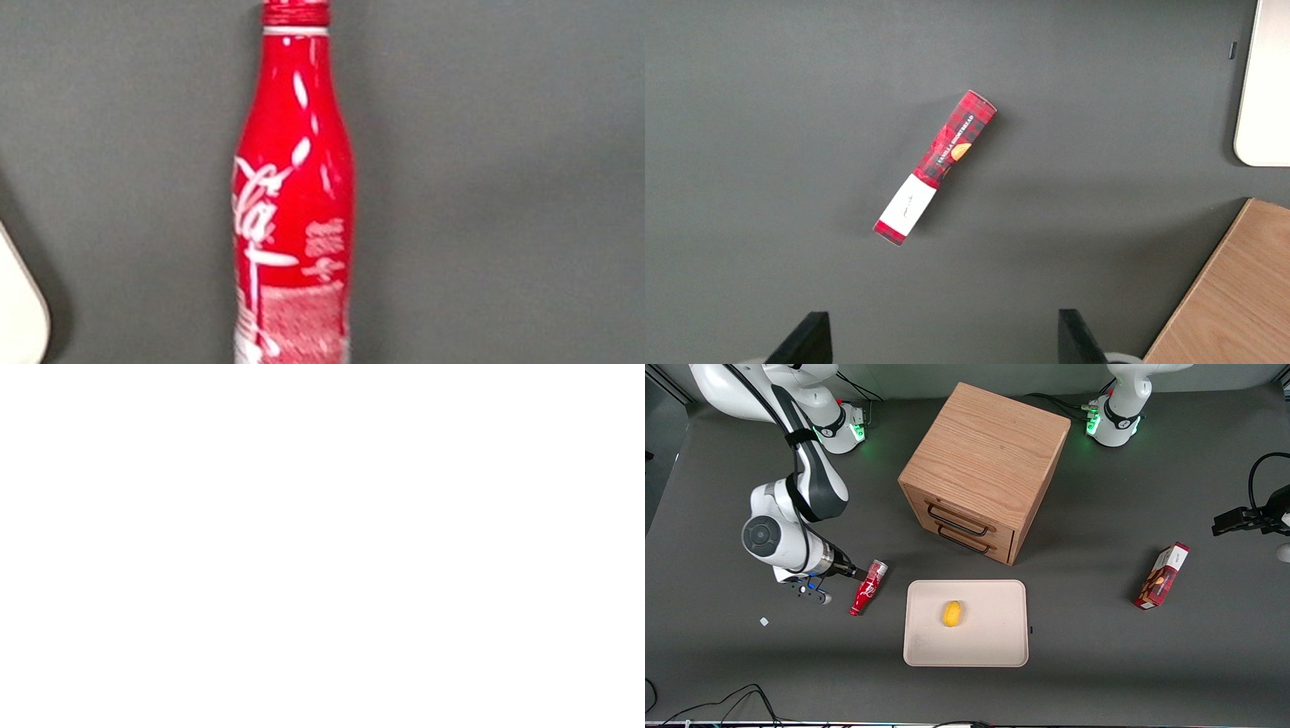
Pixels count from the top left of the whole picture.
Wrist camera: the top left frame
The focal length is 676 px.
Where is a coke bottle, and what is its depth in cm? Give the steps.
Location: (294, 235)
Endpoints: (231, 205), (354, 205)
Span in pixels = 354 - 231 = 123 px
True span: about 5.1 cm
Distance = focal length * true span / span in pixels = 676 * 5.1 / 123 = 28.0 cm
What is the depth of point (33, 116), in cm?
30.8
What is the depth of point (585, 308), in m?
0.330
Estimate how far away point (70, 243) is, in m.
0.322
